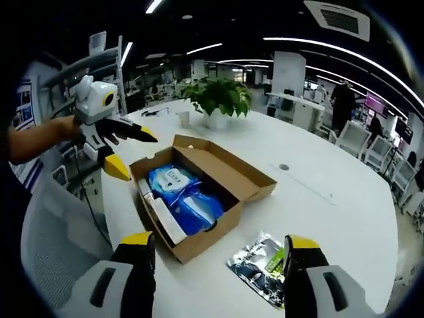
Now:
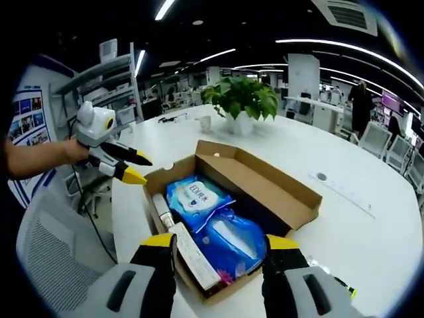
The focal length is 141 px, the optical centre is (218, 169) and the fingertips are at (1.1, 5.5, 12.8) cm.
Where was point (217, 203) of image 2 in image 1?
[187, 184]
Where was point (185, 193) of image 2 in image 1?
[163, 177]
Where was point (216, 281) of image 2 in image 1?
[183, 237]
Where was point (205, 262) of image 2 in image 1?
[176, 225]
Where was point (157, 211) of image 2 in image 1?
[141, 192]
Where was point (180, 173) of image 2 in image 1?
[160, 162]
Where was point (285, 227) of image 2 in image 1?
[235, 200]
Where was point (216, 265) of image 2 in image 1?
[184, 227]
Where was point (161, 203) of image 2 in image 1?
[145, 185]
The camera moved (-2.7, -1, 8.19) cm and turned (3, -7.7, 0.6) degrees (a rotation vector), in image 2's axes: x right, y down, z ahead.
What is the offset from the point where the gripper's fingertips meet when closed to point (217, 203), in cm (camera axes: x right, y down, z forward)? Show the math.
Same point in image 1: (187, 184)
Lens distortion: small
Corrected for the turn = (187, 184) rotated by (-3, 7.7, -0.6) degrees = (206, 191)
Parallax in y = 191 − 203 = -12 px
Pixels from centre = 191 − 169 = 22 px
Depth = (focal length × move down − pixels from centre × move ahead) / parallax = (141 × (-1) − 22 × 8.19) / (-12) = (-141 − 180.18) / (-12) = -321.18 / (-12) = 26.8 cm
Right of the camera = (x − centre x) × depth / focal length = (217 − 218) × 26.8 / 141 = -0.2 cm
Down from the camera = (y − centre y) × depth / focal length = (203 − 169) × 26.8 / 141 = 6.5 cm
Offset = (right, down, depth) − fingertips = (-0.2, 6.5, 26.8) − (1.1, 5.5, 12.8) = (-1.3, 1.0, 14.0) cm
Would closing now pinch that exact spot? no
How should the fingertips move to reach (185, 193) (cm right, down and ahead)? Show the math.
Same point in image 1: (163, 177)
Lens distortion: small
Corrected for the turn = (163, 177) rotated by (-3, 7.7, -0.6) degrees = (184, 184)
Parallax in y = 184 − 193 = -9 px, too small to triangulate
Depth by eye ≈ 32.2 cm
Right of the camera ≈ -7.8 cm
Down from the camera ≈ 5.5 cm
Offset = (right, down, depth) − fingertips = (-7.8, 5.5, 32.2) − (1.1, 5.5, 12.8) = (-8.9, 0.0, 19.4) cm
Would closing now pinch that exact spot? no
